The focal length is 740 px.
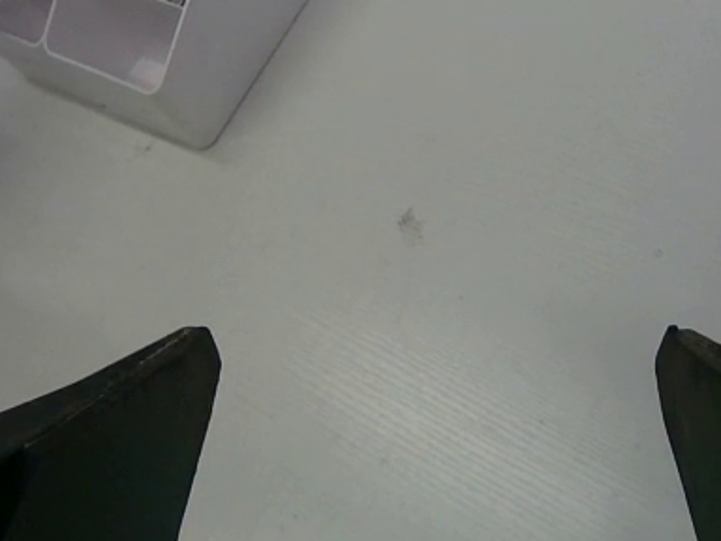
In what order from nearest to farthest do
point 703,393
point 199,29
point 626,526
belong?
point 703,393, point 626,526, point 199,29

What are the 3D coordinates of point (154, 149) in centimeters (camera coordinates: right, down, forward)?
(-13.6, -8.1, 50.3)

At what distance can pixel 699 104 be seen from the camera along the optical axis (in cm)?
41.0

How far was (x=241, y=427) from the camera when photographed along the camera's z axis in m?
0.42

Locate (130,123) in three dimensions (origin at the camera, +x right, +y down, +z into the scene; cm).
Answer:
(-15.6, -10.1, 51.7)

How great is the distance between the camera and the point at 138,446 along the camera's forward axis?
0.385 ft

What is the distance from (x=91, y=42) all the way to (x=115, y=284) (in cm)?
15.7

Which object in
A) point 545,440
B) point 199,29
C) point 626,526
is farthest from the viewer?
point 199,29

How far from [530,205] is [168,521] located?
1.065ft

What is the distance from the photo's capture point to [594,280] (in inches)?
15.40

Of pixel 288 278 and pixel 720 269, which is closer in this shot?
pixel 720 269

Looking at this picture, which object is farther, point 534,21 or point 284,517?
point 534,21

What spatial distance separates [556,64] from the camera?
1.459 feet

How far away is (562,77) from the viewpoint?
1.446 ft

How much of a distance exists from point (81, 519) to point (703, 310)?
343 mm

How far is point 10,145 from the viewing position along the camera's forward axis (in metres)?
0.54

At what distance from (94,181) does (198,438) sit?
40.1 centimetres

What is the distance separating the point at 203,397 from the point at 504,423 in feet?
0.84

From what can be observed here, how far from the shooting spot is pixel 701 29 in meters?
0.43

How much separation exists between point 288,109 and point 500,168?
148mm

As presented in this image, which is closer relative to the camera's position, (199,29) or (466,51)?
(199,29)

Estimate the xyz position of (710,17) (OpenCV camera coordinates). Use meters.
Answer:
(0.214, -0.155, 0.428)

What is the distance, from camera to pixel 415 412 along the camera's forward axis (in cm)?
39.3
